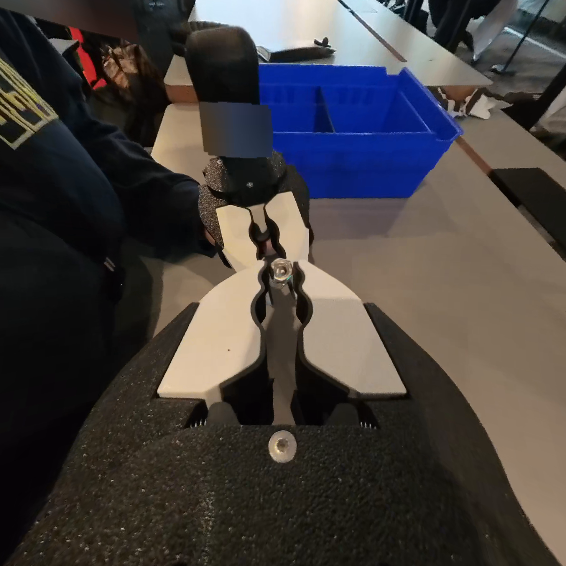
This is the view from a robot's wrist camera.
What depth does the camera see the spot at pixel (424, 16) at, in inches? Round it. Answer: around 112 in
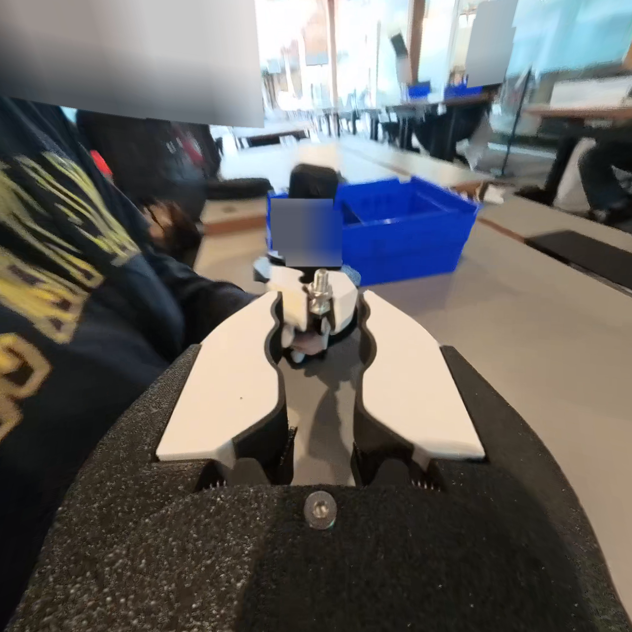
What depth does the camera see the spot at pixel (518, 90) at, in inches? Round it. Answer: around 152 in
